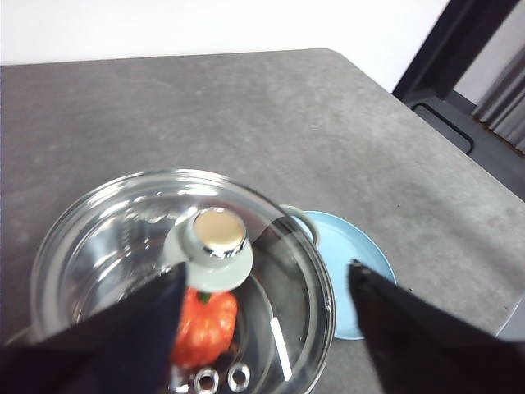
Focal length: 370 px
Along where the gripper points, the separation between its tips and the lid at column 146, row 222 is 22.8 centimetres.
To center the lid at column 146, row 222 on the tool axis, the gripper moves 12.3 centimetres to the left and 8.3 centimetres down.
